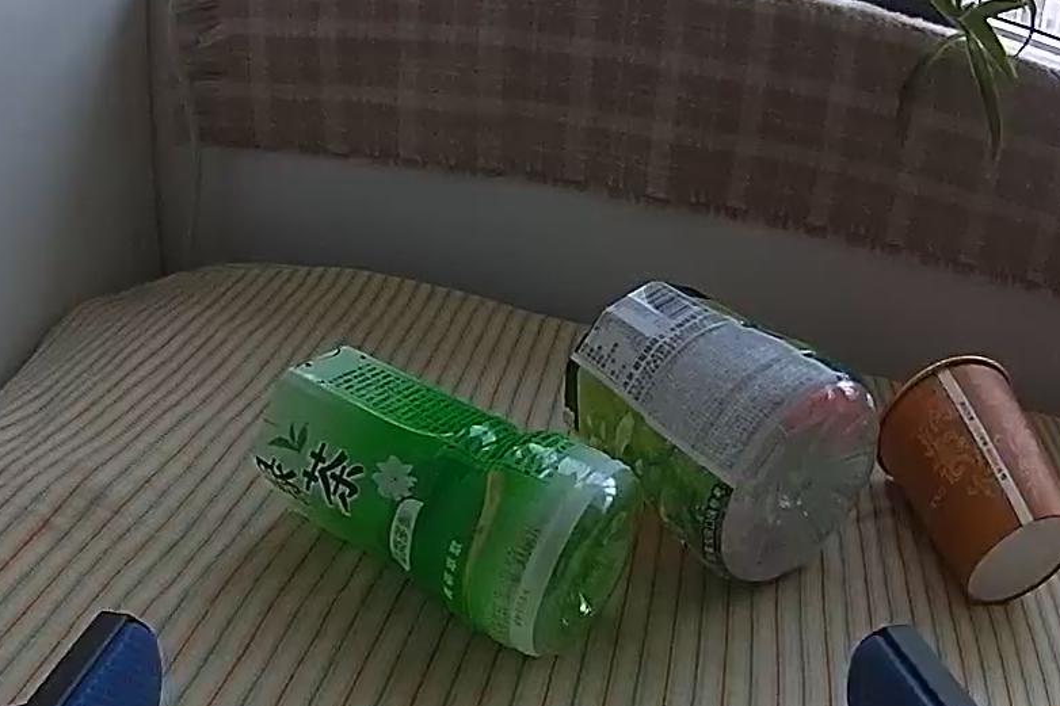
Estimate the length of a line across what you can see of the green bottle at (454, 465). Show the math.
True span ≈ 5.3 cm
Opposite edges: (399, 565), (484, 412)
Span in pixels = √((484 − 399)² + (565 − 412)²) = 175 px
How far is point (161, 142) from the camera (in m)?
0.502
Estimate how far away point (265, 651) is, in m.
0.241
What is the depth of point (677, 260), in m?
0.473
